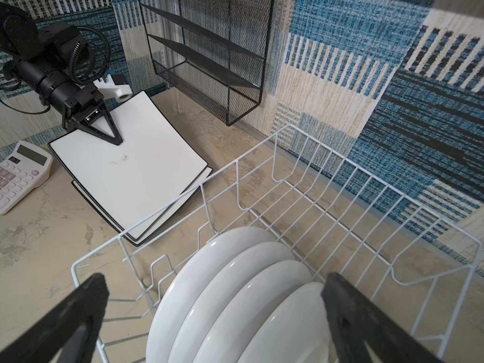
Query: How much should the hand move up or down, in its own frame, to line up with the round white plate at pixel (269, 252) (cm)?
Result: Down by 10.1 cm.
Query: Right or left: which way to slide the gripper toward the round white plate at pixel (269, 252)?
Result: Right.
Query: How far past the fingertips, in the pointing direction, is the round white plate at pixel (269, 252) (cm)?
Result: 10.9 cm.
